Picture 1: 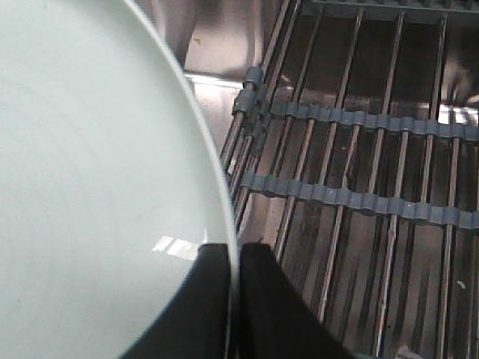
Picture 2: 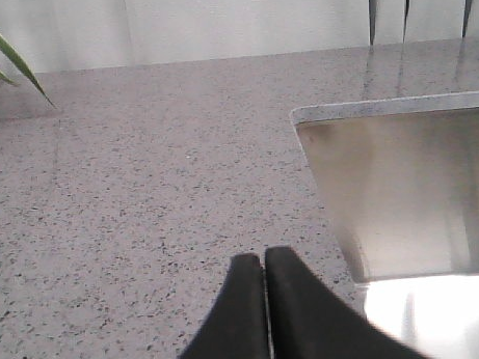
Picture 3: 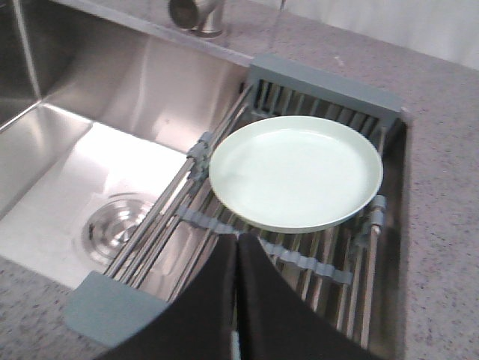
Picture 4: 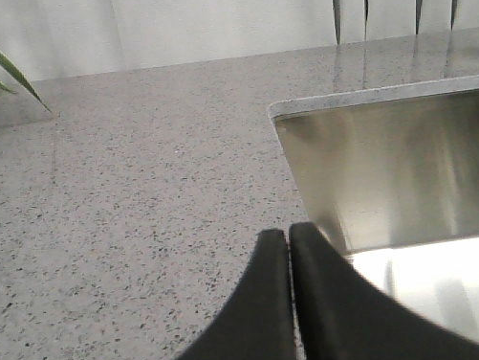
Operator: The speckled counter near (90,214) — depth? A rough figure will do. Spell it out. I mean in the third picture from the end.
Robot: thirty-two centimetres
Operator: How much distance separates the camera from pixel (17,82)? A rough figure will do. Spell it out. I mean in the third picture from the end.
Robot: fifty-seven centimetres
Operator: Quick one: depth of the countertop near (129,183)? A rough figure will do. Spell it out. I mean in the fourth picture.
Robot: thirty-six centimetres
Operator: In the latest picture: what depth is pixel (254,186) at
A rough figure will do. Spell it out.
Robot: thirty-three centimetres
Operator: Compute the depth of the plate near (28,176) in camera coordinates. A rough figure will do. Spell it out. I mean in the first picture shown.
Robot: sixteen centimetres
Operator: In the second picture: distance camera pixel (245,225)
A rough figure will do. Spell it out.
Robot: thirty centimetres
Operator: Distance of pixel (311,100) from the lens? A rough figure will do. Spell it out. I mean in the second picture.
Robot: forty-eight centimetres
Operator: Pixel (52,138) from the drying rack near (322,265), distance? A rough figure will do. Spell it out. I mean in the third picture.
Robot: forty-seven centimetres
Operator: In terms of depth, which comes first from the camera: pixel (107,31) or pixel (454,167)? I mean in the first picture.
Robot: pixel (107,31)
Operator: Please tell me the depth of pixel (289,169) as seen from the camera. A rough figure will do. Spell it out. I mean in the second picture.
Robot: thirty-six centimetres
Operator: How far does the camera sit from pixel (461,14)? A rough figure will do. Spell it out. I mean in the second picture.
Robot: fifty-nine centimetres
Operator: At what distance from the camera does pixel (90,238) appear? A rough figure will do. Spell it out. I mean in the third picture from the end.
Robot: thirty centimetres
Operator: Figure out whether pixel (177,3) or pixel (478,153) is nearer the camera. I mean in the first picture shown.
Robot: pixel (478,153)
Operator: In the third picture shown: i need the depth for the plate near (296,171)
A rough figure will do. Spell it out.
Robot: forty centimetres
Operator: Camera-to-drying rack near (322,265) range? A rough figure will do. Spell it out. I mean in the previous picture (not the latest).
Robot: thirty-six centimetres
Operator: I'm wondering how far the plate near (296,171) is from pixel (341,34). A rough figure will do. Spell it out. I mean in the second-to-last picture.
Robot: twenty-nine centimetres
